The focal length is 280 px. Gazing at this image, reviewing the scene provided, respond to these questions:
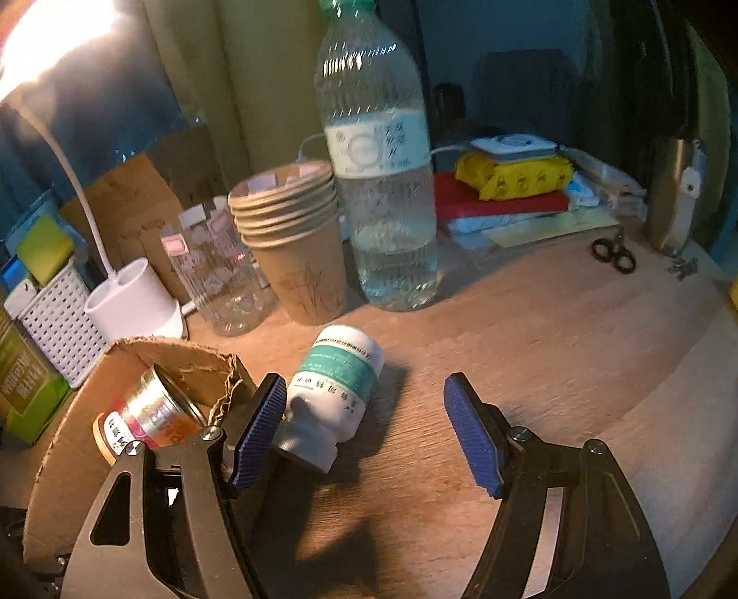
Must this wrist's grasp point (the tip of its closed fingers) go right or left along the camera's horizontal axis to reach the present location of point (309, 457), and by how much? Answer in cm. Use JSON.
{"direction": "left", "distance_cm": 2.5}

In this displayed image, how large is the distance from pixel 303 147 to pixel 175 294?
217 mm

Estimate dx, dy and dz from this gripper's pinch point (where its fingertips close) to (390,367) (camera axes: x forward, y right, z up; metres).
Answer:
(0.051, 0.016, -0.007)

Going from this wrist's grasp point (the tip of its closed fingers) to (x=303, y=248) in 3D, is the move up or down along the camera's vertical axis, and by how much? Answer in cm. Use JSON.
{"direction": "up", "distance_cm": 6.9}

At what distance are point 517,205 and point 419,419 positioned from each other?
245 millimetres

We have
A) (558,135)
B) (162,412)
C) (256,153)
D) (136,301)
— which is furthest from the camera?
(558,135)

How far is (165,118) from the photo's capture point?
0.711ft

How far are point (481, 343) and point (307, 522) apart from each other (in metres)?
0.155

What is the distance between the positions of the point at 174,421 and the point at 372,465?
10.9 centimetres

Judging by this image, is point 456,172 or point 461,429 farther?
point 456,172

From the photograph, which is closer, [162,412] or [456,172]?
[162,412]

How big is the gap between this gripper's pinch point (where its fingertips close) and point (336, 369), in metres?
0.017

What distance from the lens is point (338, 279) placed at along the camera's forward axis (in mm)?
208

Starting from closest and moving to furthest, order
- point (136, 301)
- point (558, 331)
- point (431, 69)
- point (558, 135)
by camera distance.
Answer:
point (558, 331)
point (136, 301)
point (431, 69)
point (558, 135)

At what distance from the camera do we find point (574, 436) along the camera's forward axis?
0.115 m

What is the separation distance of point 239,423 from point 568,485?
4.11 inches

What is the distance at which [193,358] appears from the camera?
0.128 m

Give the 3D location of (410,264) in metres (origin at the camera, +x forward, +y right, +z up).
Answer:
(0.195, 0.032, 0.025)

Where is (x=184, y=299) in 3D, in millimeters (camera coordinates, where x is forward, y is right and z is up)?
(264, -195, 1)

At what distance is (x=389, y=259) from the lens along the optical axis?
19.2 centimetres

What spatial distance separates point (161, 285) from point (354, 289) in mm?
194

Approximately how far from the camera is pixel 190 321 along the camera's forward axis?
0.249 metres

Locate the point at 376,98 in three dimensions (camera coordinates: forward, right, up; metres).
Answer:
(0.121, 0.006, 0.106)

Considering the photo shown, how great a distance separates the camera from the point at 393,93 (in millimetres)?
121

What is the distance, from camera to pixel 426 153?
150 millimetres

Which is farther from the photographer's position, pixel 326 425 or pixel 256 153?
pixel 256 153

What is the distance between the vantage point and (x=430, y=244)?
0.190 metres
